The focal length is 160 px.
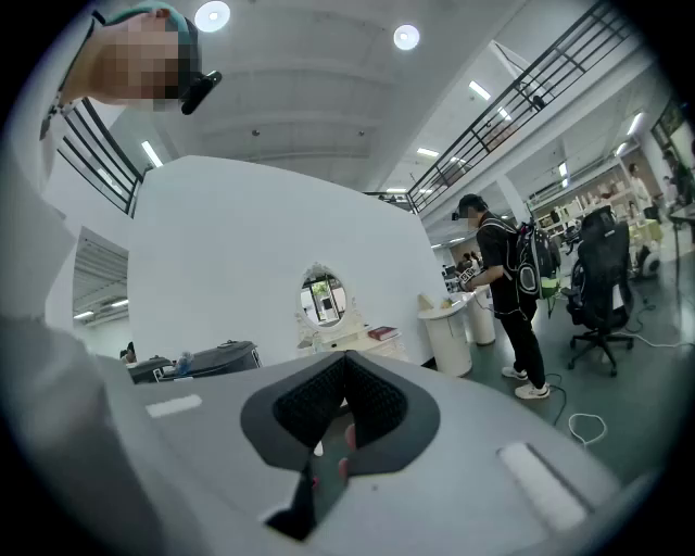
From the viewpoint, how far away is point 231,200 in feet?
5.006

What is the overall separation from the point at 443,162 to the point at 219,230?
4672 mm

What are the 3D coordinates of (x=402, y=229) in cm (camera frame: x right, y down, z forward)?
(74.3, -60.3, 214.8)

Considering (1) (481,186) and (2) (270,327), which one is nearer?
(2) (270,327)

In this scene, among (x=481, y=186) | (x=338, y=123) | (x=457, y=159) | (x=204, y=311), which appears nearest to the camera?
(x=204, y=311)

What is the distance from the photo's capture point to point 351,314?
1.661m

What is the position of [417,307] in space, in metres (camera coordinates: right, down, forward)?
(0.862, 0.423, 1.928)

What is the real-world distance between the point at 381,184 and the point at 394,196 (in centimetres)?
120.9

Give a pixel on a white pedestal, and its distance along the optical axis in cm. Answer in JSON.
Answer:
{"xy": [446, 331], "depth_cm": 146.7}

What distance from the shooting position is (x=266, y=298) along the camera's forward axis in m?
1.446

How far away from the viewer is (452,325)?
1449mm

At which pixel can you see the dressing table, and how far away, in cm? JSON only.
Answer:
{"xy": [331, 327], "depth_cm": 157.5}

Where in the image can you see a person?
[512,293]

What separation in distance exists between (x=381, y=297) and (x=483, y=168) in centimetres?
319.4

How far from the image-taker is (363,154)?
4424 mm

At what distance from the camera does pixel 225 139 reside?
9.305ft

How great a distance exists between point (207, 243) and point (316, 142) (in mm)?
4122

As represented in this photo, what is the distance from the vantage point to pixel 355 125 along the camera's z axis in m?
3.494

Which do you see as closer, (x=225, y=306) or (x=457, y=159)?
(x=225, y=306)

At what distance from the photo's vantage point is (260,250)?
1.521m
